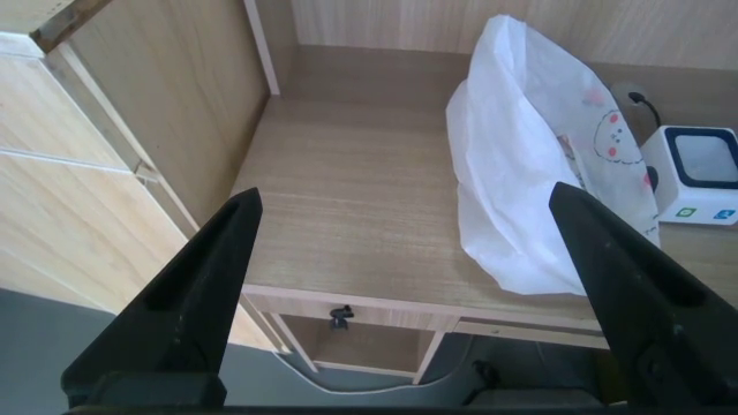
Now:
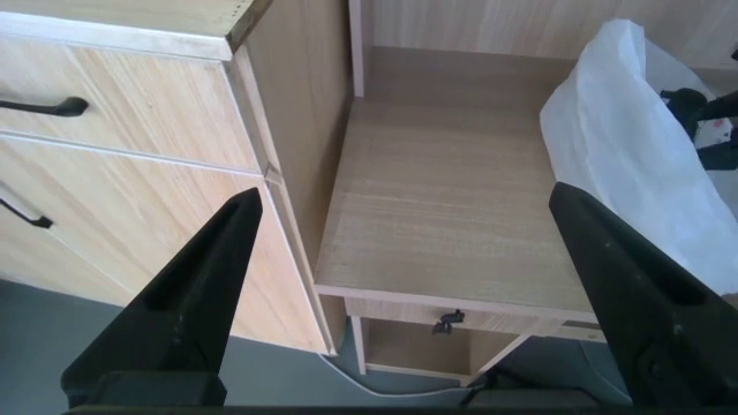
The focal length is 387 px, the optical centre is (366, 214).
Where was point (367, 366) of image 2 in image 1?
[316, 363]
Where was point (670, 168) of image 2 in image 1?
[536, 162]
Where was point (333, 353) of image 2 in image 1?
[286, 351]
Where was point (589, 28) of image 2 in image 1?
hidden
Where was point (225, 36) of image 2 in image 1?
[30, 33]
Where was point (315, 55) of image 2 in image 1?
[200, 54]
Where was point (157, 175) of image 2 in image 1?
[40, 173]
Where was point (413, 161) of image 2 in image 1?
[317, 158]
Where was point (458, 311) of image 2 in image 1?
[346, 307]
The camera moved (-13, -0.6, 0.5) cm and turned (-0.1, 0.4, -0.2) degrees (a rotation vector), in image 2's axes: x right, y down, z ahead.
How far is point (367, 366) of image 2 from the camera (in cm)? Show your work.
In image 1: (316, 363)
Lens distortion: small
Without the rotation = (316, 363) rotated by (0.1, -0.4, 0.2) degrees = (313, 362)
Shift in x = 313 − 367 = -54 px
Pixels from centre = 313 − 366 = -53 px
Depth = (focal length × move right − pixels from centre × move ahead) / shift = (387 × (-13) − (-53) × 0.5) / (-54) = (-5031 − (-26.5)) / (-54) = -5004.5 / (-54) = 92.7 cm
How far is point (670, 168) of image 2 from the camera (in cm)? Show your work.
In image 1: (536, 162)
Lens distortion: small
Without the rotation = (536, 162) rotated by (0.1, -0.4, 0.2) degrees = (533, 162)
Shift in x = 533 − 670 = -137 px
Pixels from centre = 533 − 366 = 167 px
Depth = (focal length × move right − pixels from centre × move ahead) / shift = (387 × (-13) − 167 × 0.5) / (-137) = (-5031 − 83.5) / (-137) = -5114.5 / (-137) = 37.3 cm
